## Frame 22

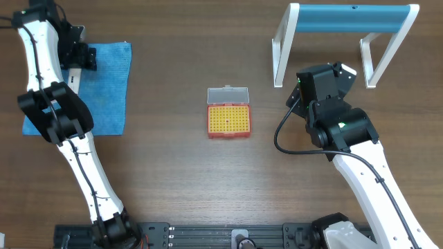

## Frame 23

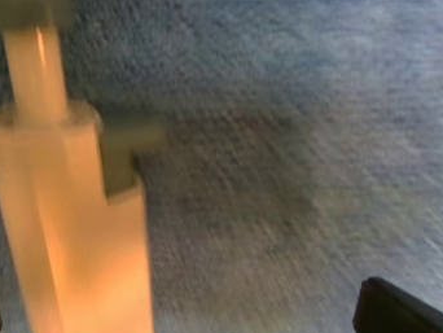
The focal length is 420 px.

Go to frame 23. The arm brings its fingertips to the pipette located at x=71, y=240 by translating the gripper two centimetres left, one centimetre up and zero centimetres forward.
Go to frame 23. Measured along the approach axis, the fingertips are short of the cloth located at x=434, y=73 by three centimetres.
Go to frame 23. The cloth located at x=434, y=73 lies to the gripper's right.
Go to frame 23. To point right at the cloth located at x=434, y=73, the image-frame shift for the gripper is up.
